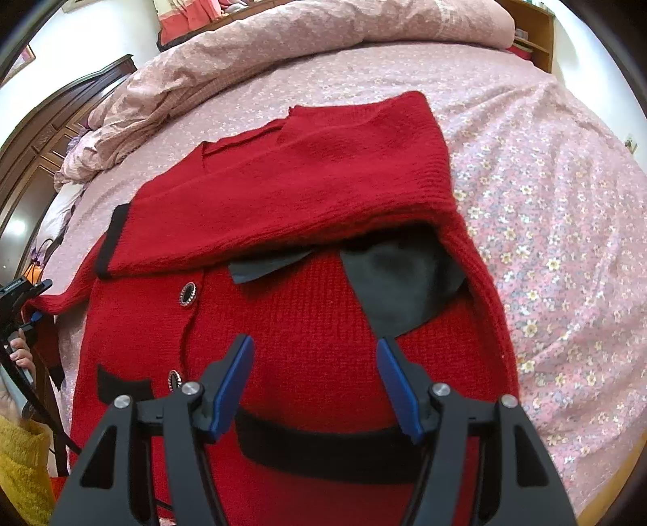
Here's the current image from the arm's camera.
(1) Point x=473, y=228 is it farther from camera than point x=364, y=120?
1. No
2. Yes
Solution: 1. No
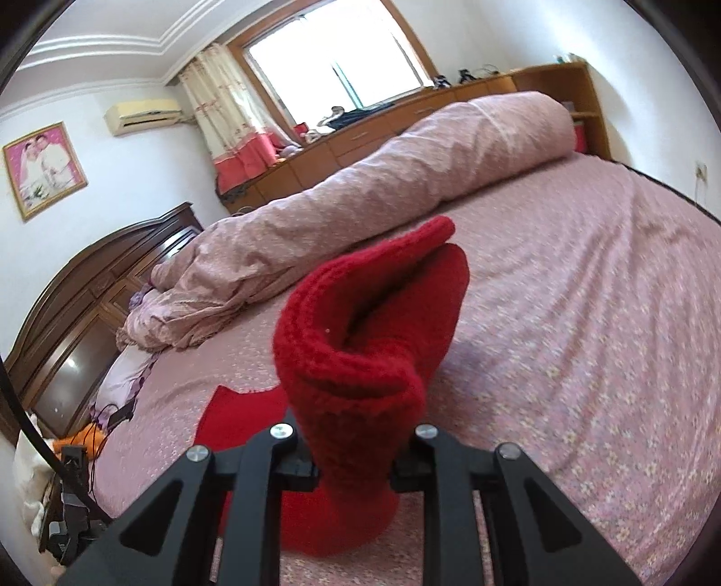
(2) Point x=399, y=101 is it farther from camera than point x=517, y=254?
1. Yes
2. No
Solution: 1. Yes
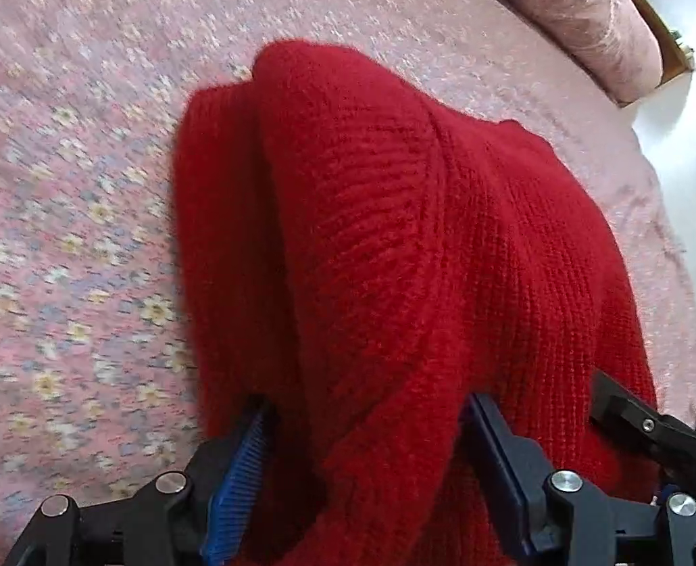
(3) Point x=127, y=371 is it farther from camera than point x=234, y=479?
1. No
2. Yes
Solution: 2. Yes
